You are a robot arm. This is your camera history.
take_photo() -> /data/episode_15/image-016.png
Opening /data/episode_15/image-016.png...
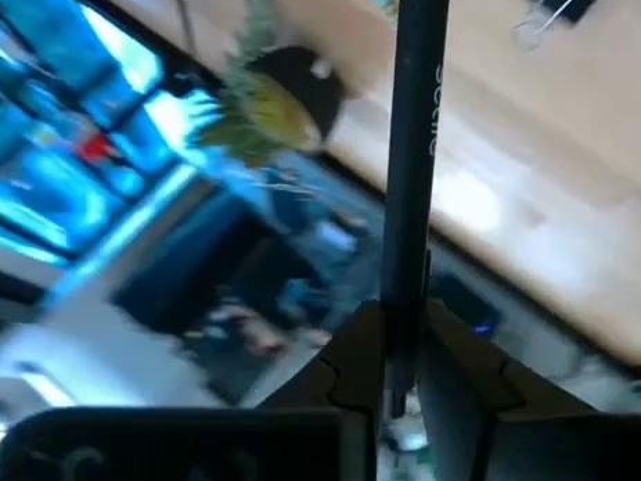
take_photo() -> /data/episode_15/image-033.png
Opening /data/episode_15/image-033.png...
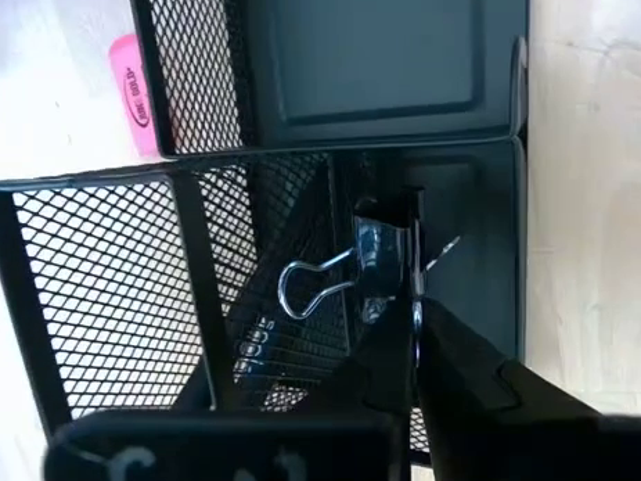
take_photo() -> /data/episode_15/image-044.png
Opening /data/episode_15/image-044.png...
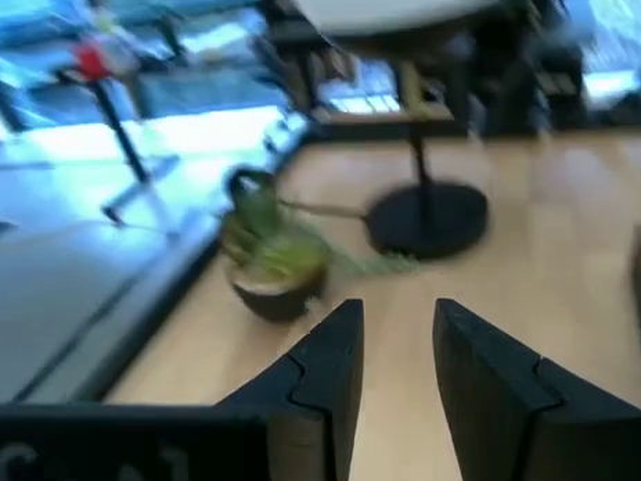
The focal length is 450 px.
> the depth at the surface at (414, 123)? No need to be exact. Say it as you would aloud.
Forty-seven centimetres
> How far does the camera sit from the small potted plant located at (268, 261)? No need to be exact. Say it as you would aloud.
Forty-three centimetres
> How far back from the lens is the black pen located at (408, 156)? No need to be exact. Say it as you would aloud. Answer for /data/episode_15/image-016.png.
Nine centimetres
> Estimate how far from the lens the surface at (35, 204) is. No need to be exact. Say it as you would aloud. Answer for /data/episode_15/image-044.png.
Three hundred twenty-four centimetres
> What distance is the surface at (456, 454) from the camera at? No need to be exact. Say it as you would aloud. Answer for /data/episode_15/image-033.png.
Six centimetres
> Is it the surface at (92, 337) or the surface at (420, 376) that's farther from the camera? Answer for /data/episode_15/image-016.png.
The surface at (92, 337)
